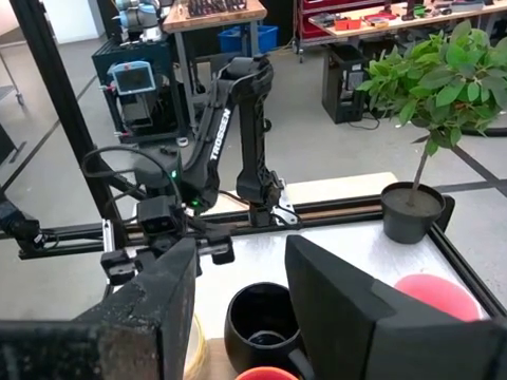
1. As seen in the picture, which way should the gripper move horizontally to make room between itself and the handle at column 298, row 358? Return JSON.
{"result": "left"}
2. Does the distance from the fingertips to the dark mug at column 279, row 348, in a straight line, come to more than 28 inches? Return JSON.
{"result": false}
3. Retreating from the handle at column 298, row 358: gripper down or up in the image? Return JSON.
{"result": "up"}
